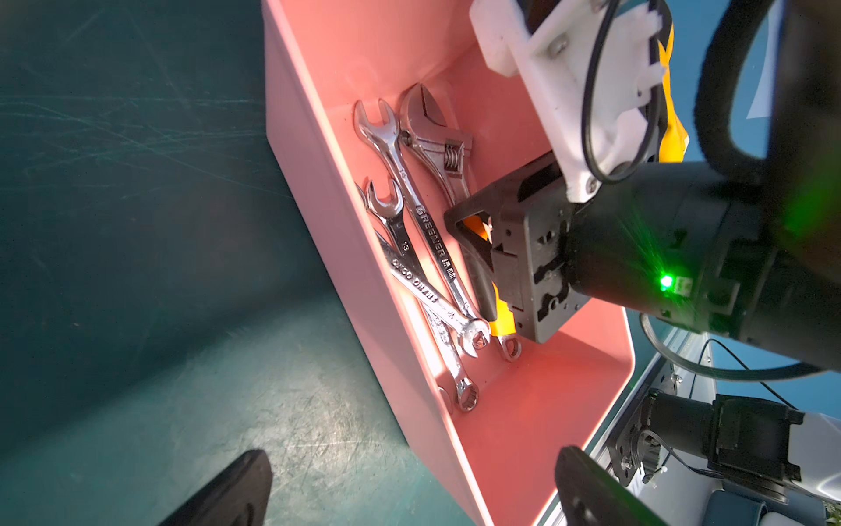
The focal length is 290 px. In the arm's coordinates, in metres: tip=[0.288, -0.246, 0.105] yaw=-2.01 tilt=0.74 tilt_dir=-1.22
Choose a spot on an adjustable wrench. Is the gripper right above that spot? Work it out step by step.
Adjustable wrench: pixel (436, 141)
Going straight down, the gripper lands at: (332, 366)
Gap right in the image ≈ 0.067 m
Gap up in the image ≈ 0.135 m
Image right, in the arm's axes = (cos(yaw), sin(yaw)) = (cos(-2.01), sin(-2.01)) = (-0.425, -0.905)
Image up, in the arm's axes = (-sin(yaw), cos(yaw)) = (0.905, -0.425)
Move = gap right · image right + gap up · image up = 0.067 · (-0.425, -0.905) + 0.135 · (0.905, -0.425) = (0.094, -0.118) m
New position = tip + move = (0.288, -0.246) + (0.094, -0.118) = (0.382, -0.364) m
Length of the move = √(0.094² + (-0.118)²) = 0.151 m
Lined up (within 0.02 m)? 0.151 ≥ 0.02, so no
